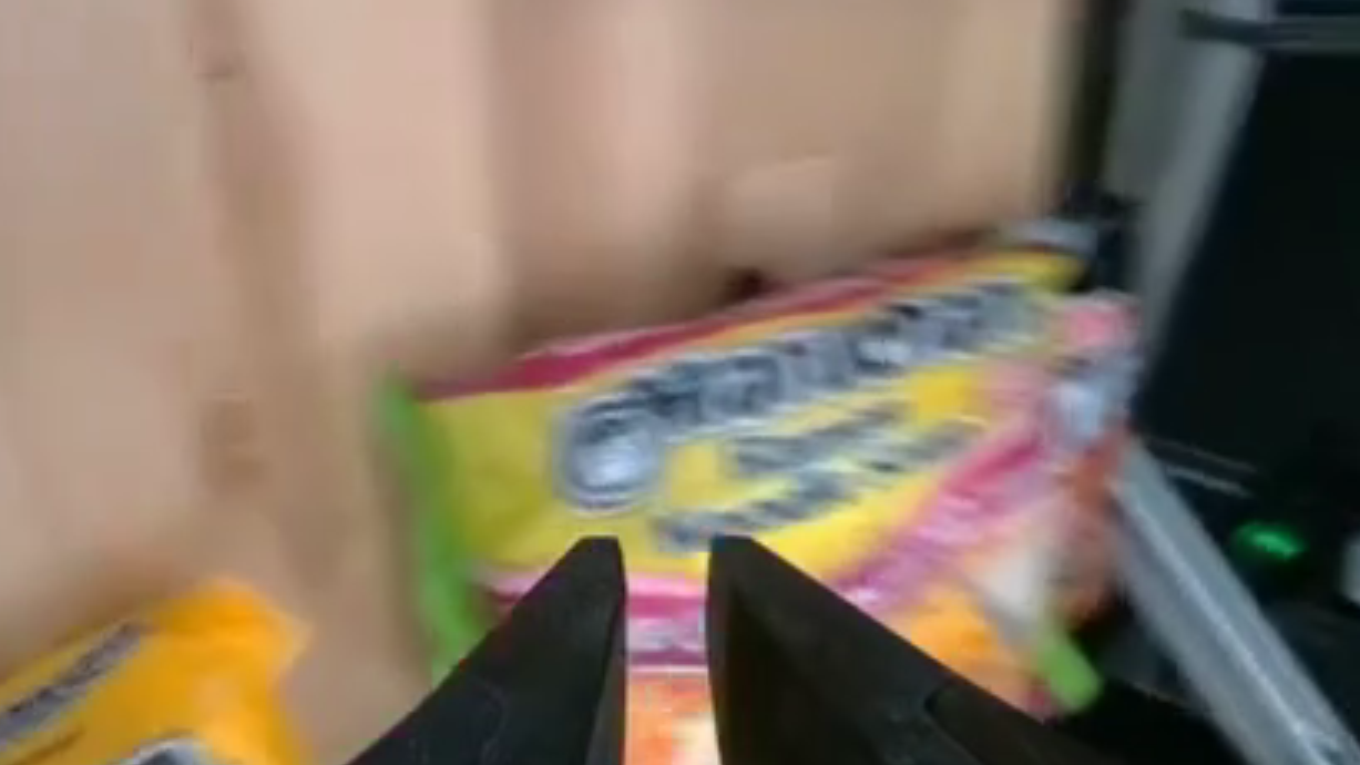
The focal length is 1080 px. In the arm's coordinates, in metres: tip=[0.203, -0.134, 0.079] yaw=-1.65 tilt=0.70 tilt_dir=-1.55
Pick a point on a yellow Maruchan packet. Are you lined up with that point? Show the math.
Yellow Maruchan packet: pixel (134, 720)
Going straight down, the gripper lands at: (299, 421)
Gap right in the picture ≈ -0.037 m
Gap up in the picture ≈ -0.029 m
Picture right, in the arm's axes = (cos(yaw), sin(yaw)) = (cos(-1.65), sin(-1.65)) = (-0.079, -0.997)
Picture up, in the arm's axes = (-sin(yaw), cos(yaw)) = (0.997, -0.079)
Move = gap right · picture right + gap up · picture up = -0.037 · (-0.079, -0.997) + (-0.029) · (0.997, -0.079) = (-0.026, 0.039) m
New position = tip + move = (0.203, -0.134) + (-0.026, 0.039) = (0.177, -0.095) m
Length of the move = √((-0.026)² + 0.039²) = 0.047 m
Lined up (within 0.02 m)? 0.047 ≥ 0.02, so no
